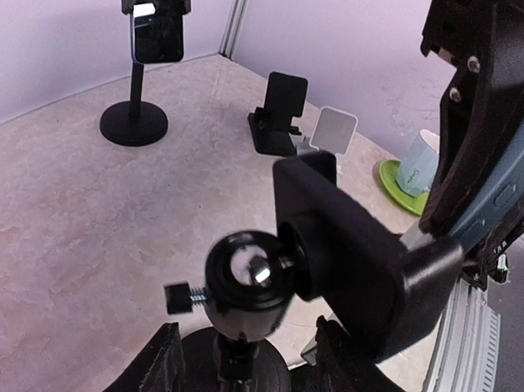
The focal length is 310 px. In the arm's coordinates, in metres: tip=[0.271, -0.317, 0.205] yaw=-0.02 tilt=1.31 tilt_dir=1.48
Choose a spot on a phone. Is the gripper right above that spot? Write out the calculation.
Phone: at (157, 17)
Spot straight below the gripper: (250, 336)
Gap right in the image: about -0.110 m
Gap up in the image: about 0.332 m
Image right, in the arm's axes = (cos(yaw), sin(yaw)) = (cos(-0.02), sin(-0.02)) = (1.000, -0.020)
Image up, in the arm's axes = (-sin(yaw), cos(yaw)) = (0.020, 1.000)
Move = gap right * image right + gap up * image up = -0.110 * (1.000, -0.020) + 0.332 * (0.020, 1.000) = (-0.103, 0.334) m
Goal = tip + move = (0.271, -0.317) + (-0.103, 0.334) = (0.168, 0.017) m
Distance to move = sqrt((-0.103)^2 + 0.334^2) = 0.350 m
Lined up (within 0.02 m)? 0.350 >= 0.02, so no
